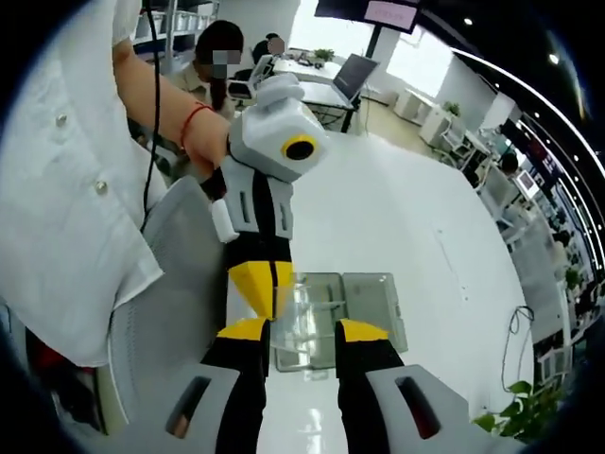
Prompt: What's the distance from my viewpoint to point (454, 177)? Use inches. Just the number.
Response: 32.4

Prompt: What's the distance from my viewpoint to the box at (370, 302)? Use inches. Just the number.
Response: 13.2

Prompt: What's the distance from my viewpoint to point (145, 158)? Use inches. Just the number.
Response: 7.4

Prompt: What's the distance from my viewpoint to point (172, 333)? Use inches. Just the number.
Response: 8.1

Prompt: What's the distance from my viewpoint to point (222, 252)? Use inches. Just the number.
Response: 14.4

